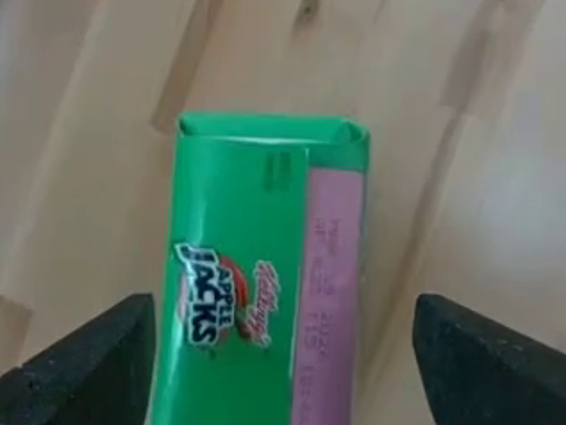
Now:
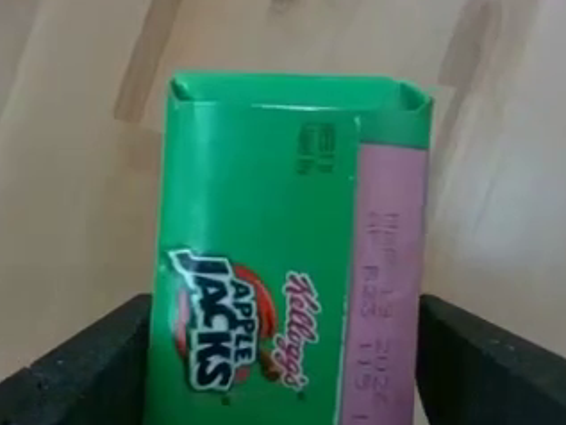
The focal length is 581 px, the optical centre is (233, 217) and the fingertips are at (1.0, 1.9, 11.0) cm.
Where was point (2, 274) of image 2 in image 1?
[51, 260]
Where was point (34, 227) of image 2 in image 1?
[79, 220]
